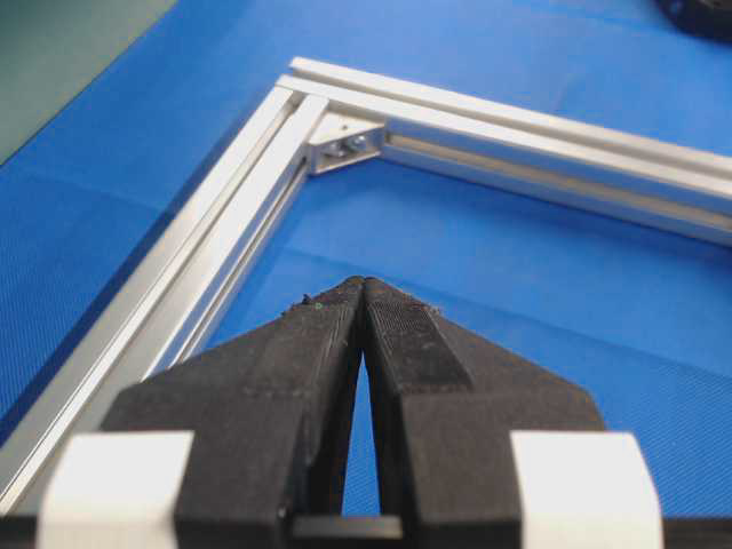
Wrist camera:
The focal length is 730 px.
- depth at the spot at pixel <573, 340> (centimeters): 29
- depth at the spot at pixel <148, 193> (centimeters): 34
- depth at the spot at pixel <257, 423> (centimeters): 7
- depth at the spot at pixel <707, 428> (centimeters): 27
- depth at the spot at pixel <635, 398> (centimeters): 27
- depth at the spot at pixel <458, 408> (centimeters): 7
